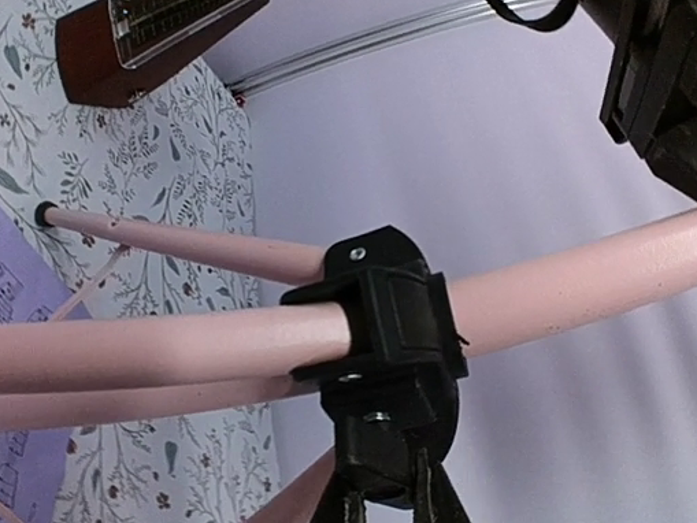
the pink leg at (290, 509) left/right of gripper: Left.
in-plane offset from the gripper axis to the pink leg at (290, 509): 2.8cm to the left / 3.3cm down.
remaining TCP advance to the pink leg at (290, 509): 1.1cm.
